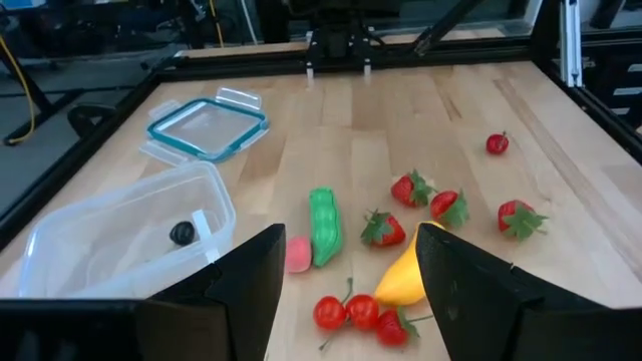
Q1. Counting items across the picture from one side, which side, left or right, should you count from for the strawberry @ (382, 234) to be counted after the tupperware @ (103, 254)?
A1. Left.

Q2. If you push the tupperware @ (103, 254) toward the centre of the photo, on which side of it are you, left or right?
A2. Left.

